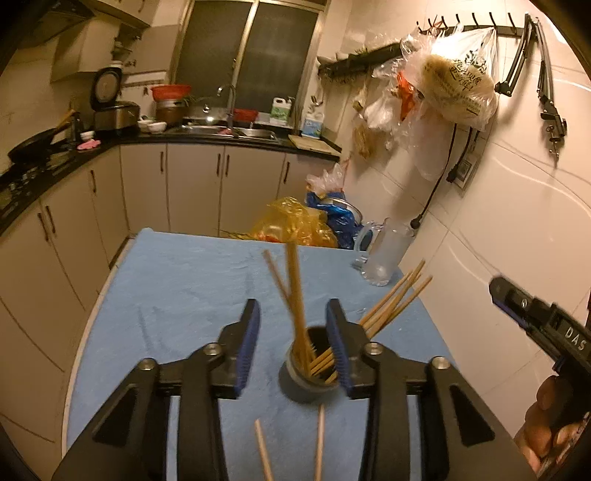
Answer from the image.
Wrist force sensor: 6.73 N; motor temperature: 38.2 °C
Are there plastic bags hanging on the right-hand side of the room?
Yes, there are.
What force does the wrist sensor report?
6.73 N
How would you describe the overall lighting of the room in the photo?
Bright indoor lighting
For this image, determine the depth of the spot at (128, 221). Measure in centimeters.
135.2
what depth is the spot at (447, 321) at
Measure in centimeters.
53.4
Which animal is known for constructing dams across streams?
The beaver is known for constructing dams across streams.
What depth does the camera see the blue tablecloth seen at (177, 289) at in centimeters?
38.1
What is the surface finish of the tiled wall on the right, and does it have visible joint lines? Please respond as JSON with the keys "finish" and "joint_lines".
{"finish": "glossy", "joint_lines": true}
